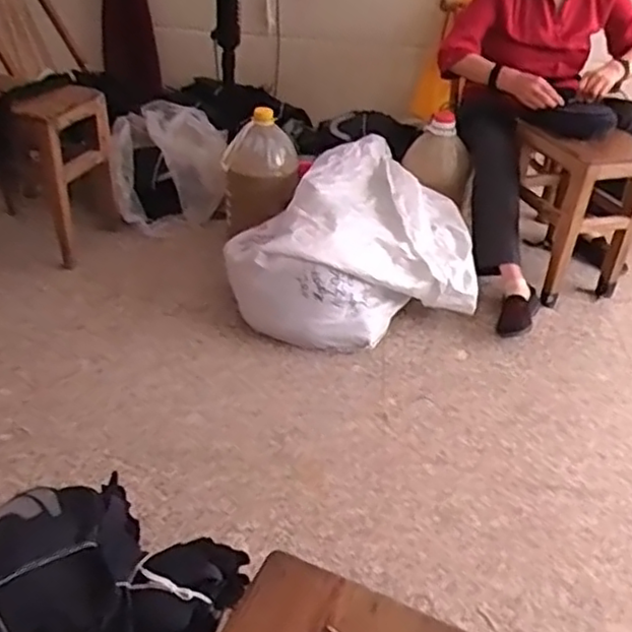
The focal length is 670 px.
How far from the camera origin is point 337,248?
1457 mm

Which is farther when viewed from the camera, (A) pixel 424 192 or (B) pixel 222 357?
(A) pixel 424 192

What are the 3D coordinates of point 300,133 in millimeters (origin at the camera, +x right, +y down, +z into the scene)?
(-50, -582, 2155)

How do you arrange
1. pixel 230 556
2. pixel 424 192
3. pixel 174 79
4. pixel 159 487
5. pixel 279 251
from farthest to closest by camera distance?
pixel 174 79 → pixel 424 192 → pixel 279 251 → pixel 159 487 → pixel 230 556

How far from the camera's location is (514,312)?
1.618 m

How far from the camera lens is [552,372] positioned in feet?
4.978

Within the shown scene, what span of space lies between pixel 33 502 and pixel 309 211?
0.852m

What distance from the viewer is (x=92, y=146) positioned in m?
1.601

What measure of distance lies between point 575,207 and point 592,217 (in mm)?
171

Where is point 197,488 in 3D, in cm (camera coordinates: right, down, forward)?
(-21.4, 31.1, 122.0)

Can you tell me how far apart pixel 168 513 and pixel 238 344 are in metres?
0.425

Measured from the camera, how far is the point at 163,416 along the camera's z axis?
130.7 cm

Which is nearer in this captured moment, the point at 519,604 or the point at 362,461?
the point at 519,604

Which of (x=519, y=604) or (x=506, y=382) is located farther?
(x=506, y=382)

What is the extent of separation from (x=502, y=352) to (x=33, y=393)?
1.034 meters

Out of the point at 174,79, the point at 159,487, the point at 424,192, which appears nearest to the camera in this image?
the point at 159,487

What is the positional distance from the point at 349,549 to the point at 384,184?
0.887 m

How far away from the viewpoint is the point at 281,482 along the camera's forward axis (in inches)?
48.85

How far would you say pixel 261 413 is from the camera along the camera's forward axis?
135.4 centimetres

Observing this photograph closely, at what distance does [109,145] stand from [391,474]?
1.043 metres

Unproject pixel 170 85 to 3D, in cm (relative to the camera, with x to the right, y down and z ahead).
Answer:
(-46.8, -73.8, 216.4)

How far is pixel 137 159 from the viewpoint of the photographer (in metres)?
1.795

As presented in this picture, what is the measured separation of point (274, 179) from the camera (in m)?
1.712
